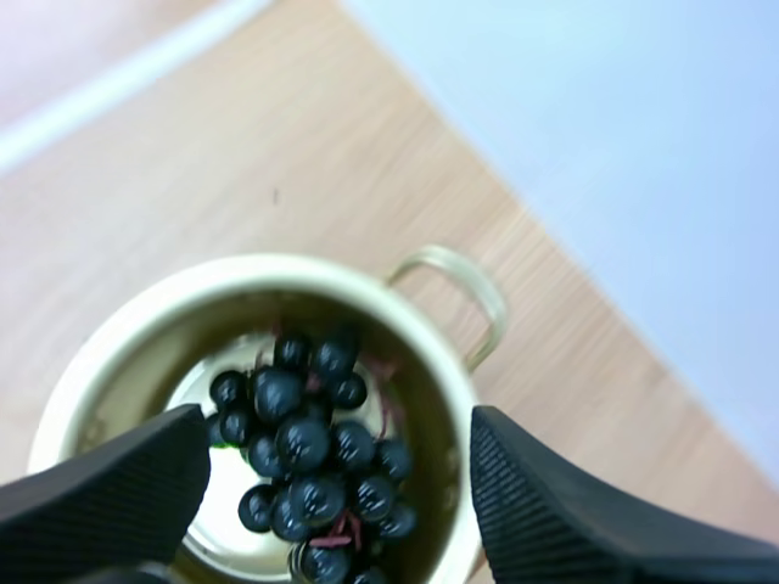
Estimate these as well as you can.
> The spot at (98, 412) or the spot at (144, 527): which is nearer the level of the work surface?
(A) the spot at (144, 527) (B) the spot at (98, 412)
B
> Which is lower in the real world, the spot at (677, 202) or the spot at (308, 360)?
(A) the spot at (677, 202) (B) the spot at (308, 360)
A
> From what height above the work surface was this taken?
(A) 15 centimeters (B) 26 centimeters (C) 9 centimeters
B
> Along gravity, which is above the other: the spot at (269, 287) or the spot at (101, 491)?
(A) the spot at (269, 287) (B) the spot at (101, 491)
B
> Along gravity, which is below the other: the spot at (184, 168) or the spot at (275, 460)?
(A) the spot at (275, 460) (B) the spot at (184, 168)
B
